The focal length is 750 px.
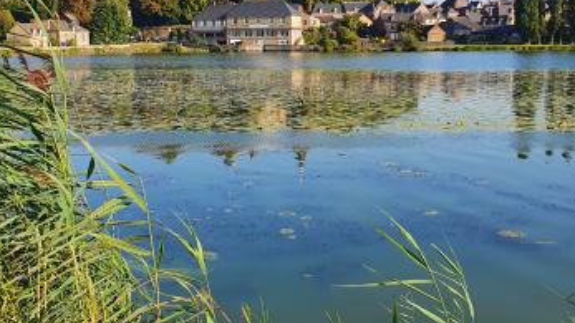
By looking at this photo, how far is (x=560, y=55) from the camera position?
6962 cm

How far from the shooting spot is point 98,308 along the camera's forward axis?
4.12 m

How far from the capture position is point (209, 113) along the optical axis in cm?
2440

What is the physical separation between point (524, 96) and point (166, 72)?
30300 mm

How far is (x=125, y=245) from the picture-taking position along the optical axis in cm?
447

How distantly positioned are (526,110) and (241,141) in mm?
10477

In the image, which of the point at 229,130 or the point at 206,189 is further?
the point at 229,130

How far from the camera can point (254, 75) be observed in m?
47.6

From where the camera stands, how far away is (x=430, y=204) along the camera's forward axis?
10.8 meters

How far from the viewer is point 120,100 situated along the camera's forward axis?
3024 centimetres

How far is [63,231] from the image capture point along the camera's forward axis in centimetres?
426

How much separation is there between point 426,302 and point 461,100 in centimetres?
2172

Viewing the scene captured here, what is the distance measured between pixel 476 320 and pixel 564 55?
226 feet

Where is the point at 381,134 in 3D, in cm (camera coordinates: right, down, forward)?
(234, -66, 1839)

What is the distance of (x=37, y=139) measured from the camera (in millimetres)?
4667

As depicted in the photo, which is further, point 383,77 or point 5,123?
point 383,77

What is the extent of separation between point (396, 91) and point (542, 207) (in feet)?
72.5

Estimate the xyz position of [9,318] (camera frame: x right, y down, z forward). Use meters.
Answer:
(-1.43, 0.81, 4.01)

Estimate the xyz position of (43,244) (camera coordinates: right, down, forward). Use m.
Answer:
(-1.33, 0.45, 4.24)

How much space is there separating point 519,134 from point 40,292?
15443mm

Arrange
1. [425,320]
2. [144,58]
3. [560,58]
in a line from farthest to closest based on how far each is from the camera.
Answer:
[144,58] > [560,58] > [425,320]

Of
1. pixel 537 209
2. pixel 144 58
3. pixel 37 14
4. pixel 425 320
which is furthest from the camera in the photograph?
pixel 144 58

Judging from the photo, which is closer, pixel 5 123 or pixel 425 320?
pixel 5 123
